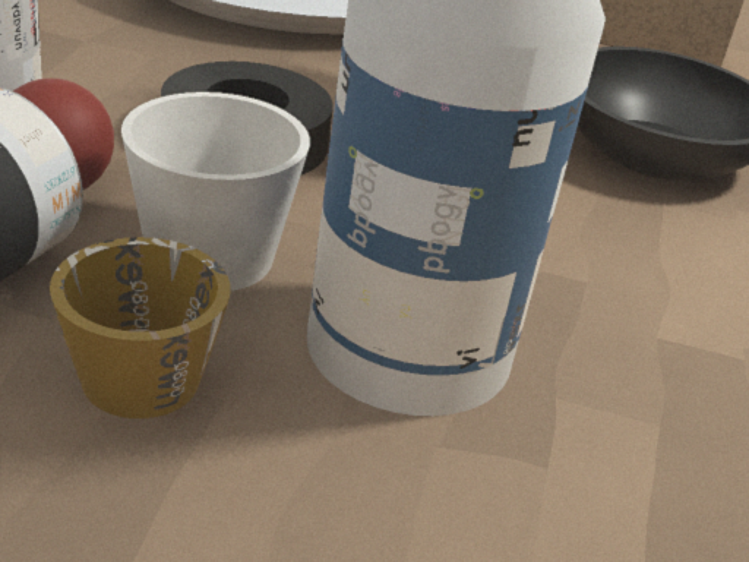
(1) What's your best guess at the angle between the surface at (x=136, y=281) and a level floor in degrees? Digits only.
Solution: 78
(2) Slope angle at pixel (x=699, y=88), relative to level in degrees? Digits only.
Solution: 64
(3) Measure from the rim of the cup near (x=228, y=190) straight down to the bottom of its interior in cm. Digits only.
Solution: 4
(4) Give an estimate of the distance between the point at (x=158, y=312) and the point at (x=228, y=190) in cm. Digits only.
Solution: 4
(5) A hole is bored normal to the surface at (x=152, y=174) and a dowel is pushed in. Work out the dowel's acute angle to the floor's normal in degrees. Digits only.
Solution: 81
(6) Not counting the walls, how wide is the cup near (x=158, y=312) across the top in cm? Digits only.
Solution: 4
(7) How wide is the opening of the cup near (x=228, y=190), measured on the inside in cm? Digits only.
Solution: 5
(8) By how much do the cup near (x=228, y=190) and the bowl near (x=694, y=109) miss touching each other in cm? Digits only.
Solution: 14
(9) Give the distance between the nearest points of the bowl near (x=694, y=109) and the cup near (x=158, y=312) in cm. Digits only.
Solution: 19
